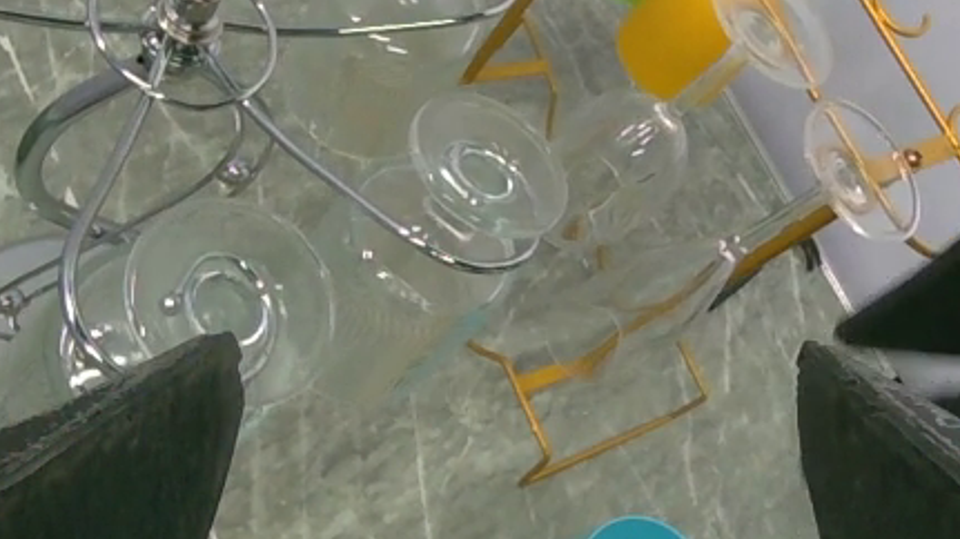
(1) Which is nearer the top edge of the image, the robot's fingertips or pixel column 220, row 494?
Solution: the robot's fingertips
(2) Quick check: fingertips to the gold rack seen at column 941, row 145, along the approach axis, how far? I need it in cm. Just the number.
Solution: 25.3
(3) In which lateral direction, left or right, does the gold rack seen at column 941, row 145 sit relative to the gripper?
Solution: right
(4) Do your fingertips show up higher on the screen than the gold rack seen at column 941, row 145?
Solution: no
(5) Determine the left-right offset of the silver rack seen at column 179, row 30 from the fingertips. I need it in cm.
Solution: left 10.8
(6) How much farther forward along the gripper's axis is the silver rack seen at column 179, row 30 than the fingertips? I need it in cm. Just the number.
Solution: 15.1
